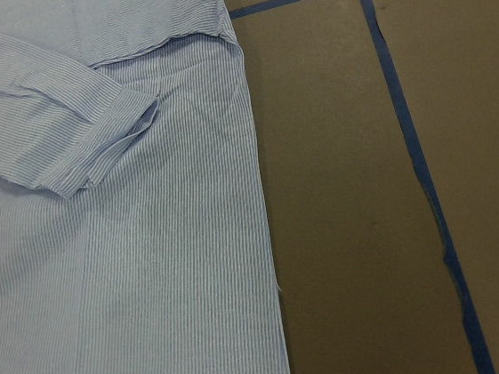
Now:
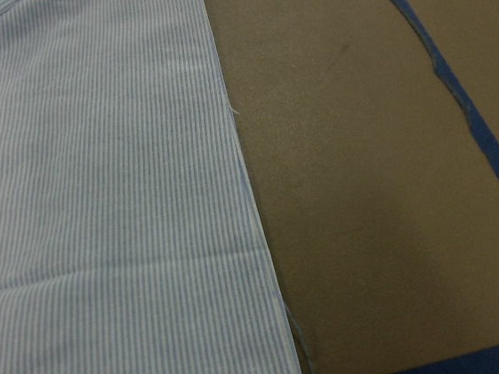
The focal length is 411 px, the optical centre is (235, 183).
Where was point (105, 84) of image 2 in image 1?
[184, 246]
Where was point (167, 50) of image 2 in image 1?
[230, 216]
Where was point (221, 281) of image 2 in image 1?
out of view
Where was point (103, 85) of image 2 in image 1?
[183, 247]
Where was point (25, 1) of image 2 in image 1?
[122, 163]
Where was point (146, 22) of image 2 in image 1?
[213, 186]
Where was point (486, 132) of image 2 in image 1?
[475, 324]
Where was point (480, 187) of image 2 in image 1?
[460, 373]
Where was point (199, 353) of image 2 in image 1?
out of view
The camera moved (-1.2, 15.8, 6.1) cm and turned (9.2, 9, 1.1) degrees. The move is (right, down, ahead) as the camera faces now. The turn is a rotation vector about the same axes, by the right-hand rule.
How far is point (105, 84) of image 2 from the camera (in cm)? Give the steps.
Same point in image 1: (184, 246)
Lens distortion: small
Without the rotation = (184, 246) rotated by (-9.2, -9, -1.1) degrees = (115, 321)
Disparity in y = 321 - 84 = 237 px
Pixels from centre = 321 - 183 = 138 px
Depth = (focal length * move down - pixels from centre * move ahead) / disparity = (411 * 15.8 - 138 * 6.1) / 237 = (6493.8 - 841.8) / 237 = 5652 / 237 = 23.8 cm
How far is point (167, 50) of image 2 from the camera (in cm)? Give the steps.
Same point in image 1: (230, 216)
Lens distortion: small
Without the rotation = (230, 216) rotated by (-9.2, -9, -1.1) degrees = (165, 286)
Disparity in y = 286 - 50 = 236 px
Pixels from centre = 286 - 183 = 103 px
Depth = (focal length * move down - pixels from centre * move ahead) / disparity = (411 * 15.8 - 103 * 6.1) / 236 = (6493.8 - 628.3) / 236 = 5865.5 / 236 = 24.9 cm
